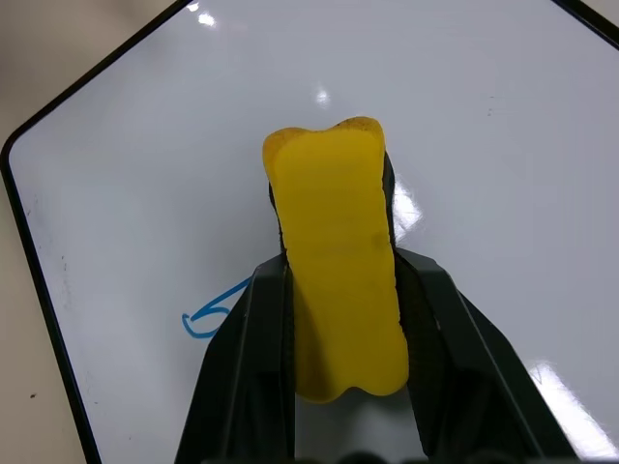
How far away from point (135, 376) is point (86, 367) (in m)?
0.021

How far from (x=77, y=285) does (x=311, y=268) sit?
0.350 feet

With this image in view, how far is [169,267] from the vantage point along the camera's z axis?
137mm

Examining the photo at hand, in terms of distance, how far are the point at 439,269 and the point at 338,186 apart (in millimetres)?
30

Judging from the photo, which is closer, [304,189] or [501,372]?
[501,372]

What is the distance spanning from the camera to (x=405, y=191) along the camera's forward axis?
121mm

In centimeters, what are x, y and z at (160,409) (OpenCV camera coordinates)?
(-4.8, 5.9, 12.5)

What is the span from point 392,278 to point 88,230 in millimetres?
124

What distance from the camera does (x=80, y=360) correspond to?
0.137 metres

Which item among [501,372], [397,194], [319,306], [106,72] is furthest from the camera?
[106,72]

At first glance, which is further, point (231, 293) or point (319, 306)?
point (231, 293)

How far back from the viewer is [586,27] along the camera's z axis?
4.66 inches

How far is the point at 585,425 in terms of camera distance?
0.096 meters

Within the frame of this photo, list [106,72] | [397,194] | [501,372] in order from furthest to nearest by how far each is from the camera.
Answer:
1. [106,72]
2. [397,194]
3. [501,372]

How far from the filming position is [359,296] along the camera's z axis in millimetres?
85

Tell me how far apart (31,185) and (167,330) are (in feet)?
0.311

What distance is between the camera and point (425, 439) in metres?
0.077

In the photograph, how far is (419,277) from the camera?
0.264ft

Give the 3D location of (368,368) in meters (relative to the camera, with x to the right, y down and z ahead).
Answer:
(0.014, 0.030, 0.084)

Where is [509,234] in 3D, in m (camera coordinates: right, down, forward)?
(0.060, 0.001, 0.111)

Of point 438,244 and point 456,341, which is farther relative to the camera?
point 438,244

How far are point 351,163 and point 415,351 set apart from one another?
45 millimetres

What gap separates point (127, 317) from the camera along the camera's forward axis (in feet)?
0.449
